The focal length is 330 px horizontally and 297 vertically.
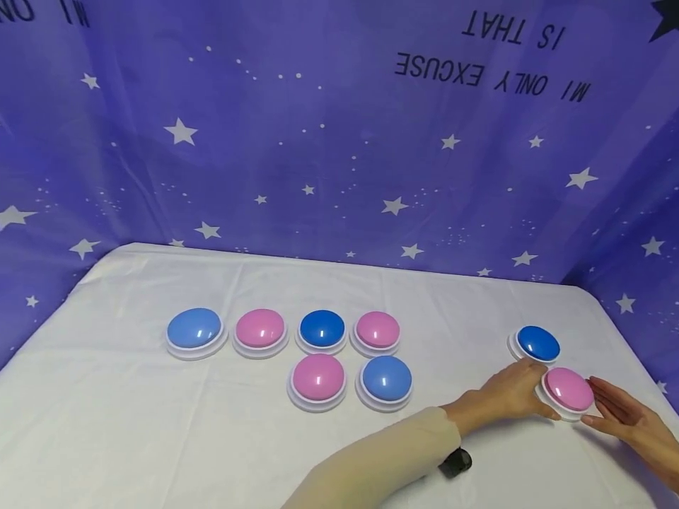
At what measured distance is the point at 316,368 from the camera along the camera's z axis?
0.477 meters

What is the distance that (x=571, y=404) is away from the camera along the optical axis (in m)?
0.469

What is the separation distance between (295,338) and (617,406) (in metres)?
0.504

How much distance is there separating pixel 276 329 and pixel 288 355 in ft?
0.156

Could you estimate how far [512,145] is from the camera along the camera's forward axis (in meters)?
0.494

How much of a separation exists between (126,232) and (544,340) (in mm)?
792

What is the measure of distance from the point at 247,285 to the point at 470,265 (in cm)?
45.6

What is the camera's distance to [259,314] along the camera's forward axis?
0.536 meters

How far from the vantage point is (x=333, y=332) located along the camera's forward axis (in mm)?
534

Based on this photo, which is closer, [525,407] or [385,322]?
[525,407]

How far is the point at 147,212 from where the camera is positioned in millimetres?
616

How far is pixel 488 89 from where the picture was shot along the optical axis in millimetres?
431

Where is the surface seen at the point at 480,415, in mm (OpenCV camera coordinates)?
(174, 221, 396)

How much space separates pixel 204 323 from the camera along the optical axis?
1.715 feet

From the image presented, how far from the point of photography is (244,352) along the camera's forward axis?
0.508 m

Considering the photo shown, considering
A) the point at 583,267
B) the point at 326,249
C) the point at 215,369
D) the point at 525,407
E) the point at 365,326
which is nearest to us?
the point at 525,407

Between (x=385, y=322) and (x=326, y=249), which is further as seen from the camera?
(x=326, y=249)

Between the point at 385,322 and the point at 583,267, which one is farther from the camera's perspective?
the point at 583,267

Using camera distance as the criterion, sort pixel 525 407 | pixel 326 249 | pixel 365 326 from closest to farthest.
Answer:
pixel 525 407, pixel 365 326, pixel 326 249

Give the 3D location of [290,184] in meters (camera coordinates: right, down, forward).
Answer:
(-0.080, -0.128, 0.555)

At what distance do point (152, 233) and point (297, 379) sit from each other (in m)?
0.422

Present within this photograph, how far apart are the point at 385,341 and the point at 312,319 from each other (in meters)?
0.126

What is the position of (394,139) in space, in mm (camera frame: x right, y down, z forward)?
(83, -191, 492)
